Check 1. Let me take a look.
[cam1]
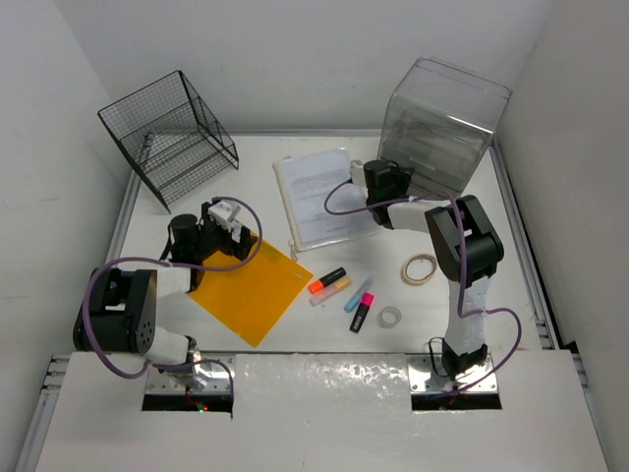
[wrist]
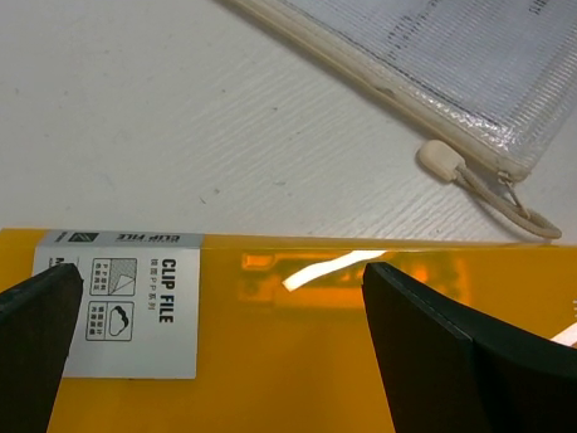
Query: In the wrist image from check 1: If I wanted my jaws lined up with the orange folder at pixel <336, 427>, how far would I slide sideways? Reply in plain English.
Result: Estimate: 4.4 cm to the right.
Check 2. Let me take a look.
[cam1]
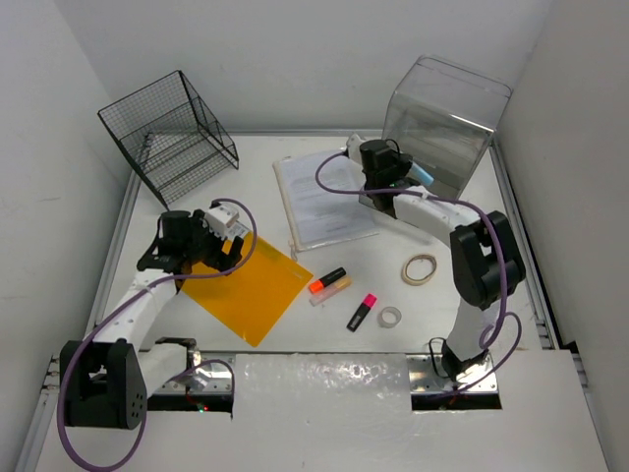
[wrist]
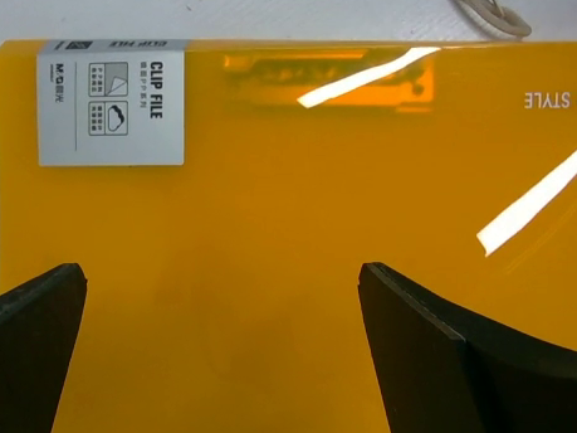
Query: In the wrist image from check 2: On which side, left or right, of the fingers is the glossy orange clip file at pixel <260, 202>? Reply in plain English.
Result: Right!
